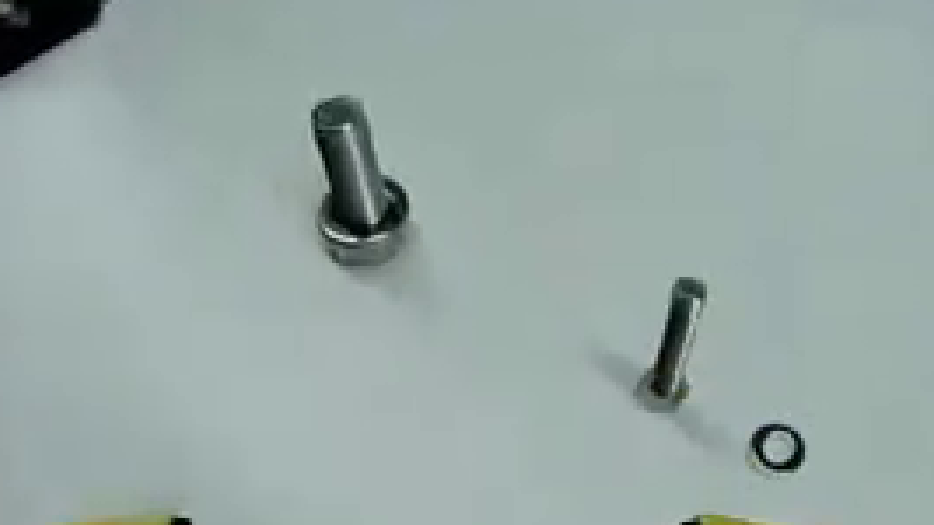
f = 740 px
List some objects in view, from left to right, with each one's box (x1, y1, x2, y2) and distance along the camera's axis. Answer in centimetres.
- large silver bolt: [311, 94, 409, 266]; 27.4 cm
- large silver bolt: [637, 276, 707, 410]; 21.9 cm

